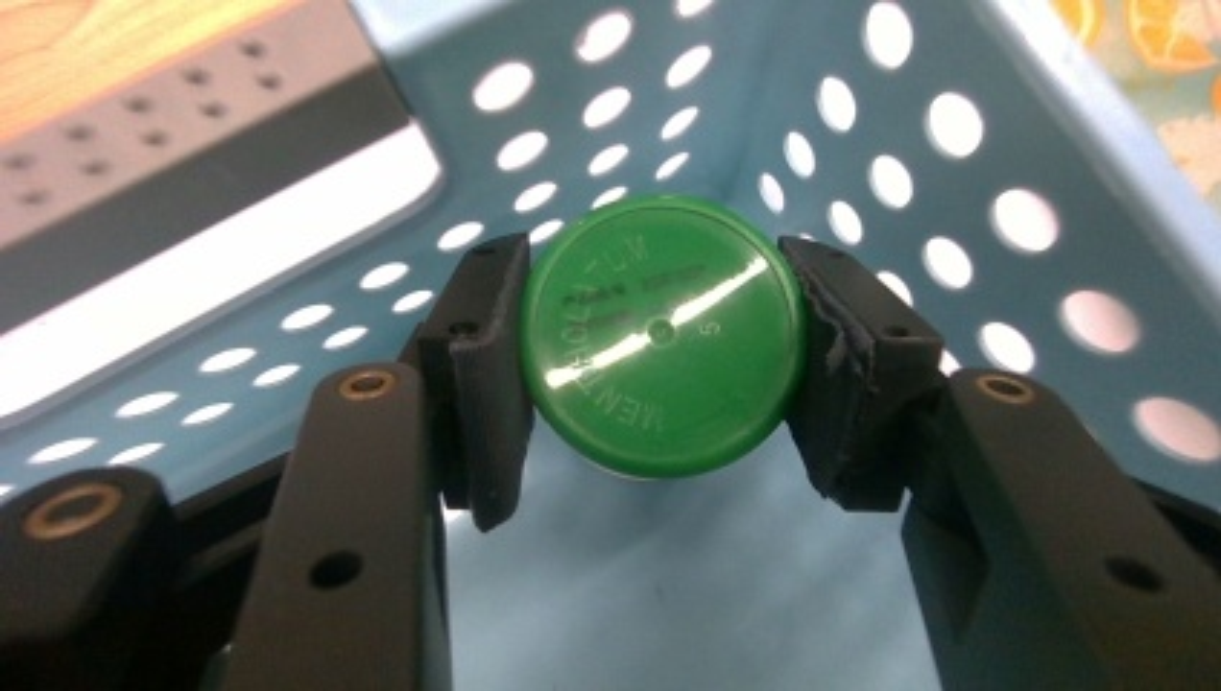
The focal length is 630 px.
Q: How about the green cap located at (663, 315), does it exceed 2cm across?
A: yes
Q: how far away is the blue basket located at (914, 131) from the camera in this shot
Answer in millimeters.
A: 86mm
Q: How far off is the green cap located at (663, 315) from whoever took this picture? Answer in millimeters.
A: 81mm
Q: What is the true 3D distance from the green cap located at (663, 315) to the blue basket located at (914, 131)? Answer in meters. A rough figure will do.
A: 0.04m
